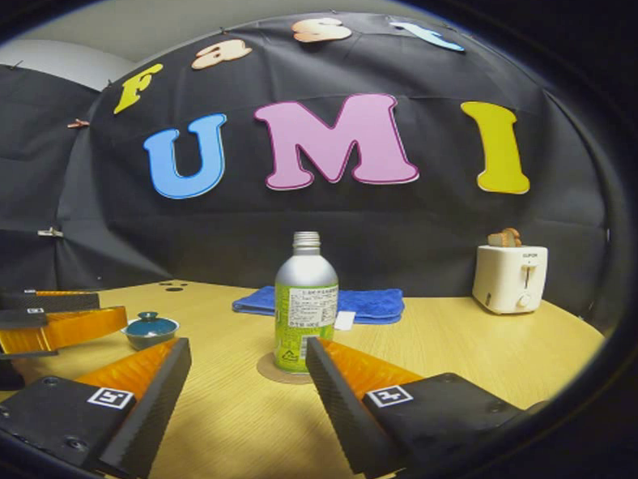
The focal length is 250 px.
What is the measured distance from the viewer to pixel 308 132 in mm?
586

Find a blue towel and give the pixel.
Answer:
(367, 304)

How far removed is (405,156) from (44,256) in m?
1.11

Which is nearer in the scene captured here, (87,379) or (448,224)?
(87,379)

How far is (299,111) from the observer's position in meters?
0.58

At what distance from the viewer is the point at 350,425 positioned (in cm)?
6.3

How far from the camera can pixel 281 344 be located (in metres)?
0.23

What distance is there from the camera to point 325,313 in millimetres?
226

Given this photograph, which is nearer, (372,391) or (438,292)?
(372,391)

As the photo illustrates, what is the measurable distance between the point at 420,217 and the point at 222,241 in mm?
567

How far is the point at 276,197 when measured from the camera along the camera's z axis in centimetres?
63.4

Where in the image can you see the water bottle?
[305,302]

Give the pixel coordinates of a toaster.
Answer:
(509, 277)

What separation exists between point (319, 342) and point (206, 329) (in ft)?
0.99

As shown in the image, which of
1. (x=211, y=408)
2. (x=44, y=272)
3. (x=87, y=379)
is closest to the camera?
(x=87, y=379)

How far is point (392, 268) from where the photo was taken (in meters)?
0.63

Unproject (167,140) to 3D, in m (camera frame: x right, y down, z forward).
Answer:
(-0.458, -0.388, 0.622)

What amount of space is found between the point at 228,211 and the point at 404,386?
2.185ft

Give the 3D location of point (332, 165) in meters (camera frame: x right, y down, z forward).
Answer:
(0.045, -0.211, 0.599)

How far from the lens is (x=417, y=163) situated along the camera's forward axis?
0.57 m
